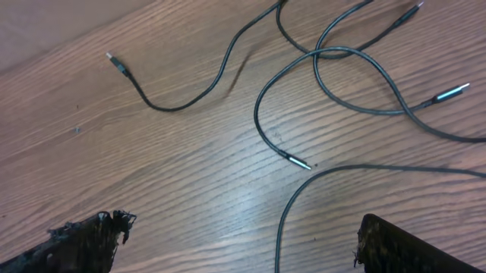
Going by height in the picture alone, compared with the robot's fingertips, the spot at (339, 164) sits higher.
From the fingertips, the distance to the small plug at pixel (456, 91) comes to 12.2 in.
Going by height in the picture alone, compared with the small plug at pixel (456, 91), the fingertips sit lower.
